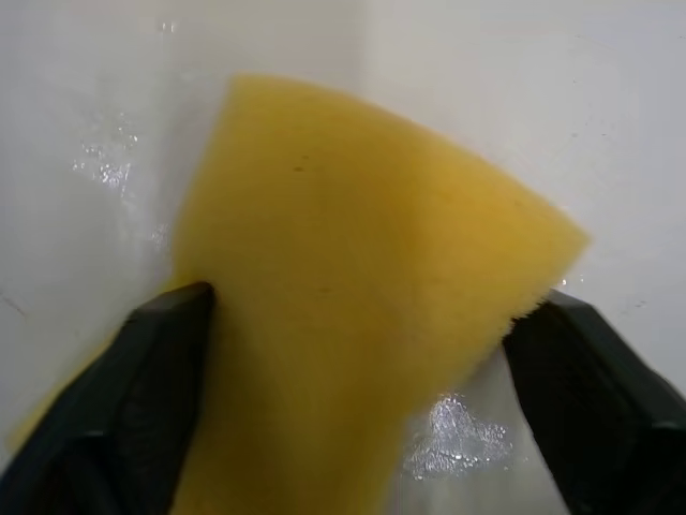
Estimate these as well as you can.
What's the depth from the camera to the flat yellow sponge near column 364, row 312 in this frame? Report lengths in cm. From the viewpoint of this photo, the flat yellow sponge near column 364, row 312 is 7.8 cm away.
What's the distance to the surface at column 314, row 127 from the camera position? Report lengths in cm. The range from the camera to the surface at column 314, row 127 is 8.3 cm.
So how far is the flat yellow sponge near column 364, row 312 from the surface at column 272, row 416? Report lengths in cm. Straight-line distance, the flat yellow sponge near column 364, row 312 to the surface at column 272, row 416: 2.7 cm.
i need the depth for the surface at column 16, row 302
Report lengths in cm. Relative to the camera, the surface at column 16, row 302 sits at a depth of 10.2 cm.
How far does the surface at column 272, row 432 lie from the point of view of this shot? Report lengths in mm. The surface at column 272, row 432 is at a depth of 81 mm.
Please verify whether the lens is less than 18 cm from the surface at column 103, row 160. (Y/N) Y.
